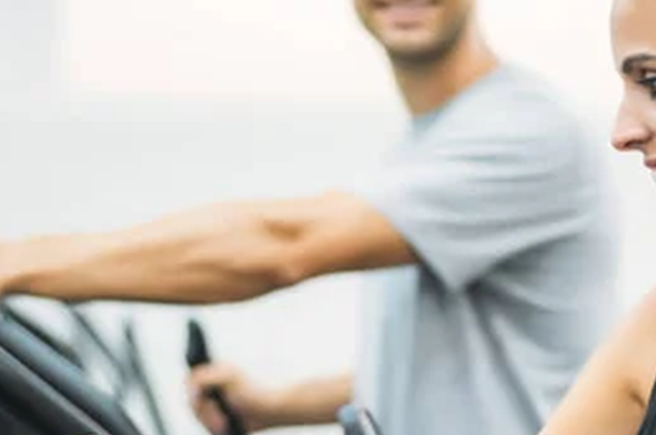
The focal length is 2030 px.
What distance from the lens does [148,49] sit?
631 centimetres

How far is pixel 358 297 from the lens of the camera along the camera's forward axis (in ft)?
14.5

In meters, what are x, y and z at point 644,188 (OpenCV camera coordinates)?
(0.71, -0.07, 4.53)

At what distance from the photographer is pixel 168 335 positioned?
4.36 metres

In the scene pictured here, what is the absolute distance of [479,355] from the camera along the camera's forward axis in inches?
88.4

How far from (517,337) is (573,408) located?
0.65 m

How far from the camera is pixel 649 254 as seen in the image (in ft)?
14.9

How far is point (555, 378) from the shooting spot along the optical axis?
88.4 inches

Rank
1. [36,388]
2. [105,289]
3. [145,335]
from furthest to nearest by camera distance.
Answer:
[145,335] → [105,289] → [36,388]

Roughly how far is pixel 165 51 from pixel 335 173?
2027 mm

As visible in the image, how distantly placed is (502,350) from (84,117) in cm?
225

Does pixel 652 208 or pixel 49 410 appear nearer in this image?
pixel 49 410

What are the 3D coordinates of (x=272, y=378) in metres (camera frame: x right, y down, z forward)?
(-0.12, 0.35, 4.39)

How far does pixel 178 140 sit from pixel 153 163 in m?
0.07

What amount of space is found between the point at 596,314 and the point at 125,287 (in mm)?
540

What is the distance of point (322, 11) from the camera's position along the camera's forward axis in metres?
6.34

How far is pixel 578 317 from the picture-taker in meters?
2.28

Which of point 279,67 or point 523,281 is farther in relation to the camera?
point 279,67

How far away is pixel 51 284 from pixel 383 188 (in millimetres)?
419

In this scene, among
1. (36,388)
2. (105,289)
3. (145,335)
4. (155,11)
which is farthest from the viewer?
(155,11)

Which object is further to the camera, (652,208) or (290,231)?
(652,208)

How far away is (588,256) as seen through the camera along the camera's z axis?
90.7 inches

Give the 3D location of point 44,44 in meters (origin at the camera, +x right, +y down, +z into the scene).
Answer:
(-0.63, -0.38, 4.55)
